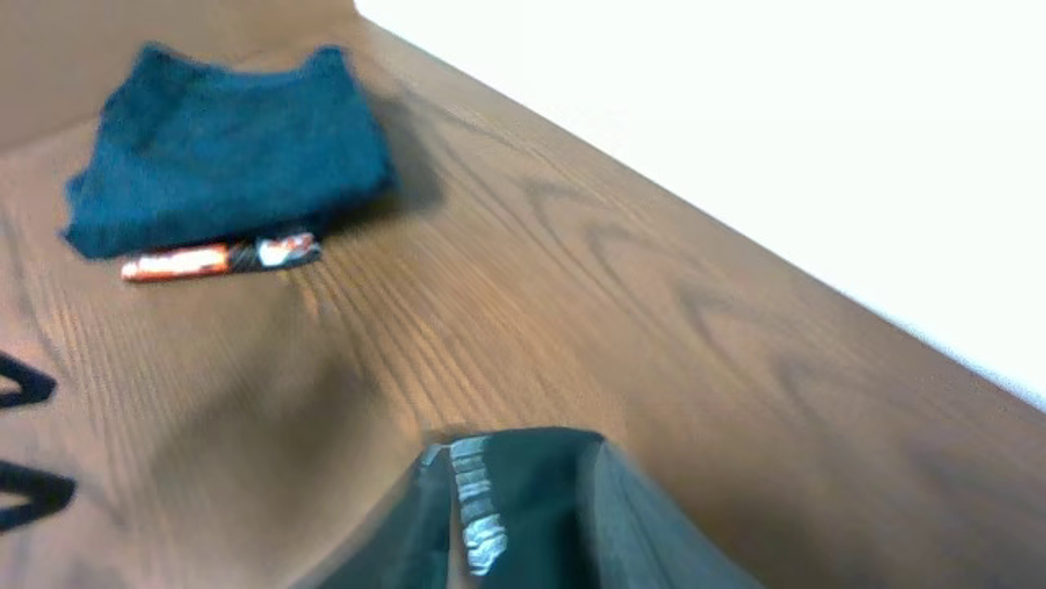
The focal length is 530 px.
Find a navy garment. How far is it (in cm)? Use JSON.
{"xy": [237, 154], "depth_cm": 48.9}
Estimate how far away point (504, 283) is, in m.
0.472
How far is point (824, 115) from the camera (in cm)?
38.4
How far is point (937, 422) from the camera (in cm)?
36.9
